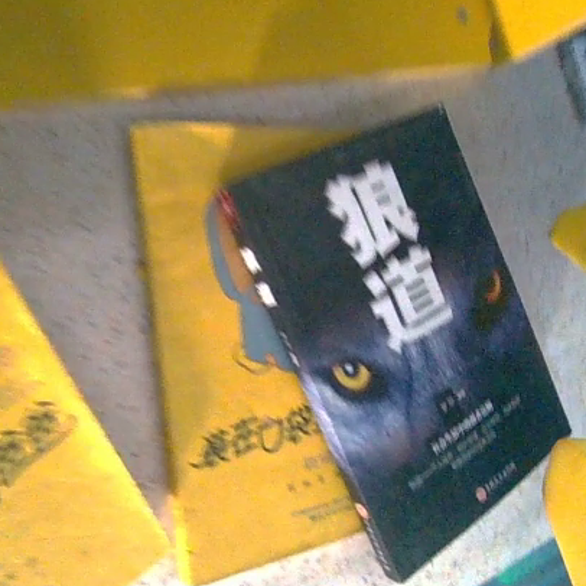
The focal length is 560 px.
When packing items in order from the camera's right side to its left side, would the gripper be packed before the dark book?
No.
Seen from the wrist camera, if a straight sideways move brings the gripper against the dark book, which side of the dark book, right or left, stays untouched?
Right.
